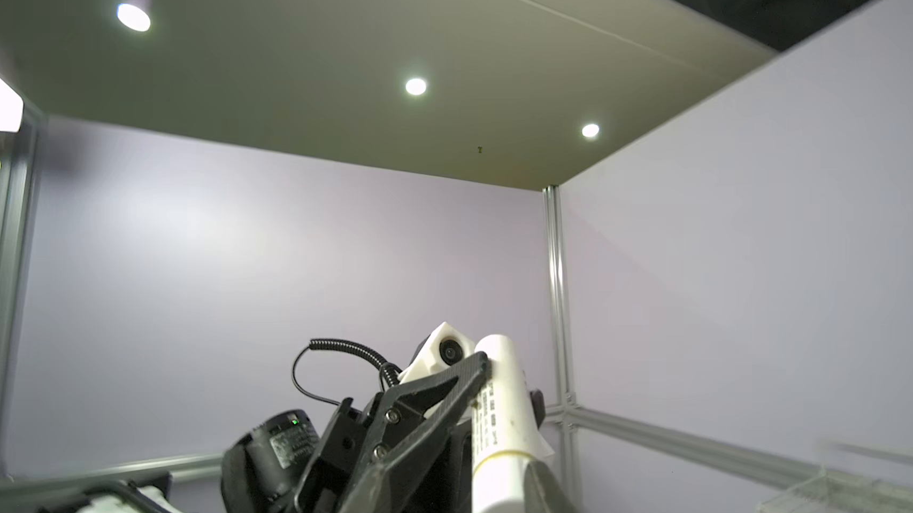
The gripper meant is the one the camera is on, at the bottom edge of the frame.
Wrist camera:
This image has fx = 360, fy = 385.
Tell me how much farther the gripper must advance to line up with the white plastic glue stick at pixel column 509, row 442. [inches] 0.9 inches
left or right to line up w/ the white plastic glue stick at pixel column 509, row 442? Right
